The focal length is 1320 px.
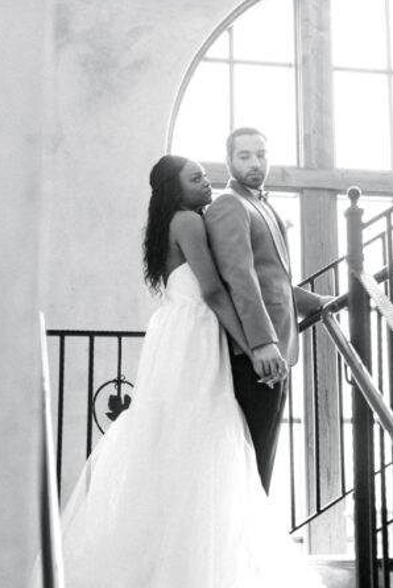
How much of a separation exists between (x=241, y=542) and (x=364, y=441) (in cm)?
55

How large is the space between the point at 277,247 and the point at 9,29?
2.75m

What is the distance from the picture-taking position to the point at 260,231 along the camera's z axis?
12.7ft

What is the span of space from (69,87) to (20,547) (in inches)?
207

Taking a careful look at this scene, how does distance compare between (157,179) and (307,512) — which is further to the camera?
(307,512)

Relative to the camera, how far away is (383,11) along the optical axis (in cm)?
689

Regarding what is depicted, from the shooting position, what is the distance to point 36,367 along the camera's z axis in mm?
1216

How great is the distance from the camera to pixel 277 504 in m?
6.20

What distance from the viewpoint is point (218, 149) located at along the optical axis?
658 cm

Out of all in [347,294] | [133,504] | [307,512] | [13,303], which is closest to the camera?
[13,303]

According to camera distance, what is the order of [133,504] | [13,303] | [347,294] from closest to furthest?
[13,303] → [133,504] → [347,294]

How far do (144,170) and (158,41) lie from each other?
679 millimetres

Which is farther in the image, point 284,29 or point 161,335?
point 284,29

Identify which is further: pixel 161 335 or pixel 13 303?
pixel 161 335

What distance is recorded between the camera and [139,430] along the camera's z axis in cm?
352

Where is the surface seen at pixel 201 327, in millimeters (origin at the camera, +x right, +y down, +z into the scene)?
(14, 93, 3703)

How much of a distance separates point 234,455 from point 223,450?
0.10 feet

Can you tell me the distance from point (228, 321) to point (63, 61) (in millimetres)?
2944

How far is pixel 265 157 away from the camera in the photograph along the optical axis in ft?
12.9

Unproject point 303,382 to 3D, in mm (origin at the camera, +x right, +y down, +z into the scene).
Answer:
(501, 413, 6164)

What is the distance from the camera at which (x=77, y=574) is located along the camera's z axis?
3.27 meters

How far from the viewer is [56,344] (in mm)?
5944

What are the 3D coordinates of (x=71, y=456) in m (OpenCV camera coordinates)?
(-0.54, 0.71, 5.90)
